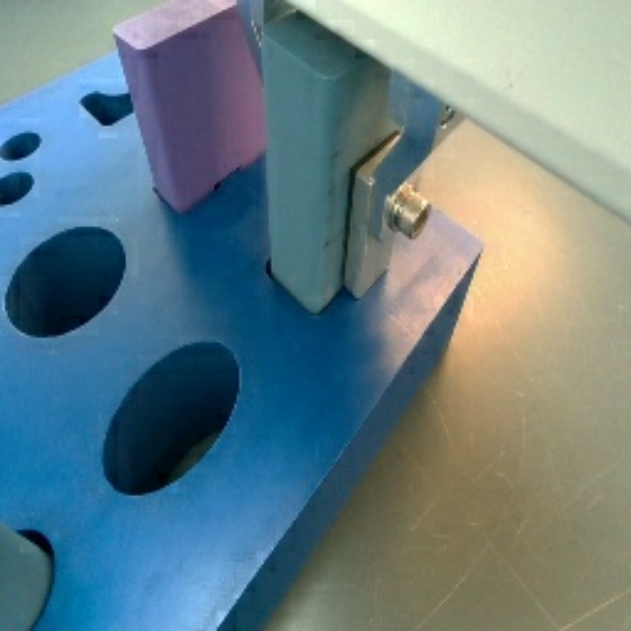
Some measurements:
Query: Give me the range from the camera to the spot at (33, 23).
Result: 374 mm
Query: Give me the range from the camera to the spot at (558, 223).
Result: 229 mm
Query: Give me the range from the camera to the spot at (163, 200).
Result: 164 mm
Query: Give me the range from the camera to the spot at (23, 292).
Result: 149 mm
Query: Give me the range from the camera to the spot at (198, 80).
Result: 142 mm
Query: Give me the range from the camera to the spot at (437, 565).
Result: 141 mm
